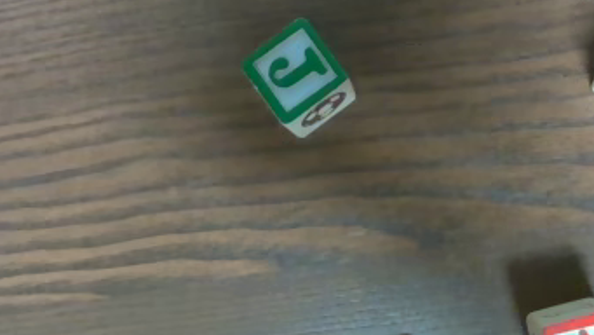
Seen from the camera, the spot at (171, 274) lies at a depth of 245 mm.
The range from the camera to the spot at (87, 166) is 257 mm.
From the viewpoint of this photo, the spot at (554, 142) is 219 mm away.
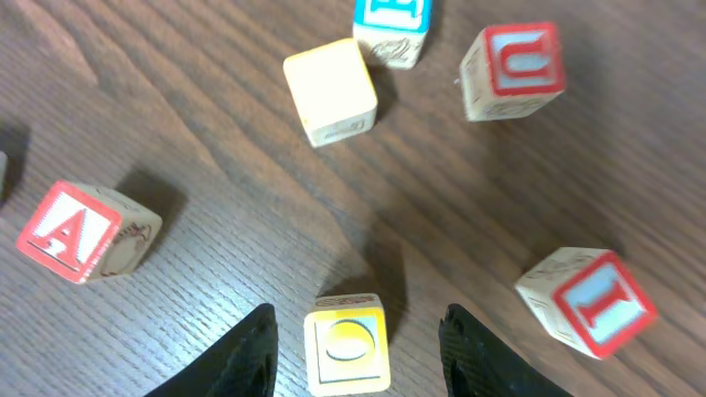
Seen from the camera, the spot at (159, 56) lies at a depth of 170 mm.
The range from the camera to the spot at (673, 339) is 159 mm.
From the viewpoint of this photo, the spot at (520, 183) is 166 mm away.
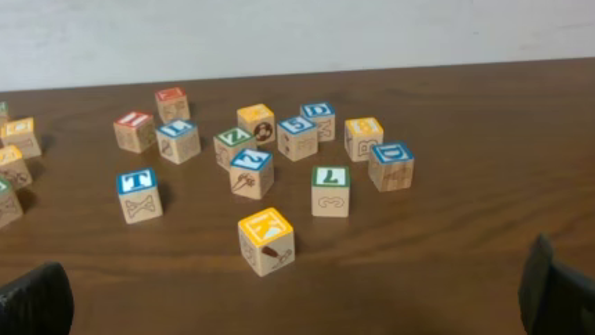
Seen from the camera, the spot at (299, 79) lies at a depth of 602 mm.
The range from the camera to the spot at (104, 241) is 353 mm.
From the viewpoint of this photo, the spot at (245, 320) is 290 mm away.
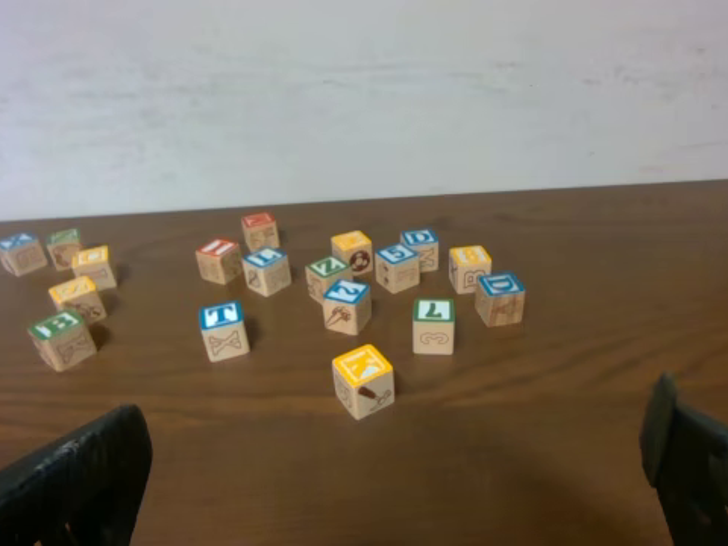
Seen from the camera, the spot at (399, 335) lies at a depth of 385 mm.
The range from the camera to the spot at (627, 208) is 556 mm.
From the viewpoint of this photo, the spot at (399, 343) is 376 mm away.
